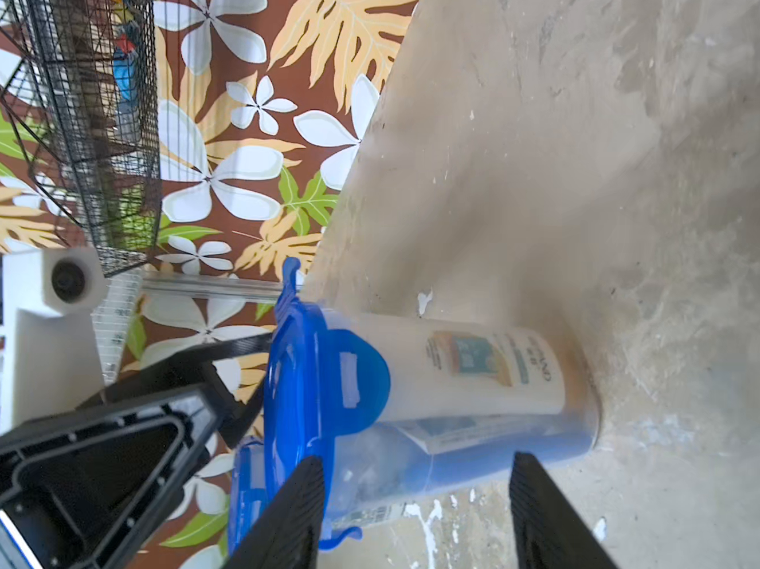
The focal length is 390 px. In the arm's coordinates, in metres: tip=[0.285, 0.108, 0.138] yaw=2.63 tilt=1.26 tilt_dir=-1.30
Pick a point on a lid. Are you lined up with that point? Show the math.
Lid: at (325, 396)
Where the gripper would land, going straight down: (728, 442)
Error right in the picture ≈ -0.039 m
Error up in the picture ≈ 0.016 m
Picture right, in the arm's axes = (cos(yaw), sin(yaw)) = (cos(2.63), sin(2.63)) = (-0.872, 0.490)
Picture up, in the arm's axes = (-sin(yaw), cos(yaw)) = (-0.490, -0.872)
Move = error right × picture right + error up × picture up = -0.039 × (-0.872, 0.490) + 0.016 × (-0.490, -0.872) = (0.026, -0.033) m
Target = tip + move = (0.285, 0.108) + (0.026, -0.033) = (0.311, 0.075) m
Length of the move = √(0.026² + (-0.033)²) = 0.042 m
Lined up (within 0.02 m)? 0.042 ≥ 0.02, so no
